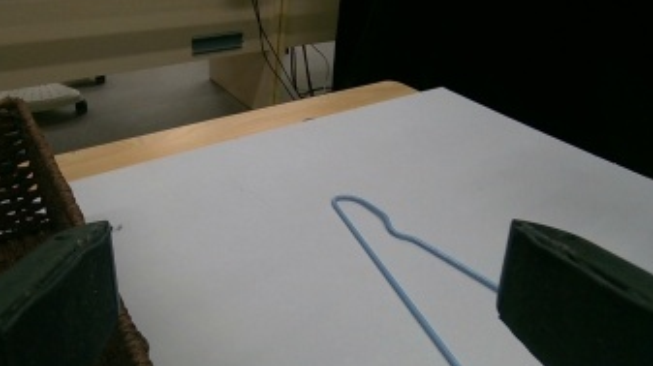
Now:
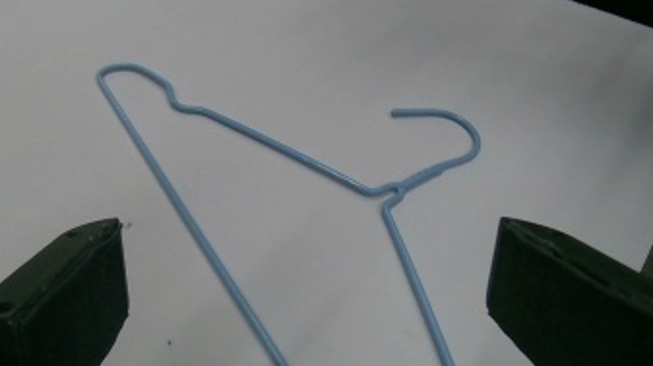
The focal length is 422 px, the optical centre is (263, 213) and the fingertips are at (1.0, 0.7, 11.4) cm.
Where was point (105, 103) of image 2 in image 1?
[341, 222]
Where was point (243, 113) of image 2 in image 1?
[442, 245]
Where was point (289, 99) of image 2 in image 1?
[475, 240]
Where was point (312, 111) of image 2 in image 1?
[494, 252]
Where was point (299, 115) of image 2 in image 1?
[484, 253]
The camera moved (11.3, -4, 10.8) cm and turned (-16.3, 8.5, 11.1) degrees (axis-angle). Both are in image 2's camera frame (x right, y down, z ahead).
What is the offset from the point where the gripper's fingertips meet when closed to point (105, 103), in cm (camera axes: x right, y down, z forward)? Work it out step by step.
Match in image 1: (341, 222)
Lens distortion: small
Corrected for the turn = (341, 222) rotated by (16.3, -8.5, -11.1) degrees = (268, 91)
Parallax in x = 268 - 105 = 163 px
Pixels from centre = 268 - 263 = 5 px
Depth = (focal length * move right - pixels from centre * move ahead) / parallax = (422 * 11.3 - 5 * 10.8) / 163 = (4768.6 - 54) / 163 = 4714.6 / 163 = 28.9 cm
Right of the camera = (x - centre x) * depth / focal length = (105 - 263) * 28.9 / 422 = -10.8 cm
Down from the camera = (y - centre y) * depth / focal length = (103 - 213) * 28.9 / 422 = -7.5 cm
From the fingertips = (right, down, depth) - fingertips = (-10.8, -7.5, 28.9) - (1.0, 0.7, 11.4) = (-11.8, -8.2, 17.5) cm
If I closed now, would that point be between the fingertips? no
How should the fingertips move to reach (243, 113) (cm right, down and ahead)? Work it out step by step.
Match in image 1: (442, 245)
Lens distortion: small
Corrected for the turn = (442, 245) rotated by (16.3, -8.5, -11.1) degrees = (367, 97)
Parallax in x = 367 - 243 = 124 px
Pixels from centre = 367 - 263 = 104 px
Depth = (focal length * move right - pixels from centre * move ahead) / parallax = (422 * 11.3 - 104 * 10.8) / 124 = (4768.6 - 1123.2) / 124 = 3645.4 / 124 = 29.4 cm
Right of the camera = (x - centre x) * depth / focal length = (243 - 263) * 29.4 / 422 = -1.4 cm
Down from the camera = (y - centre y) * depth / focal length = (113 - 213) * 29.4 / 422 = -7.0 cm
From the fingertips = (right, down, depth) - fingertips = (-1.4, -7.0, 29.4) - (1.0, 0.7, 11.4) = (-2.4, -7.7, 18.0) cm
If I closed now, would that point be between the fingertips? no
